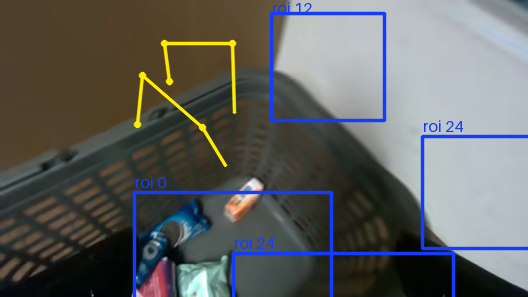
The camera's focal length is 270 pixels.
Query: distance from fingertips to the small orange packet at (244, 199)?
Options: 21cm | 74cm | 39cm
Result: 39cm
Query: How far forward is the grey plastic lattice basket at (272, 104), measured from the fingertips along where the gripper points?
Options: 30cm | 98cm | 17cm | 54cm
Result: 30cm
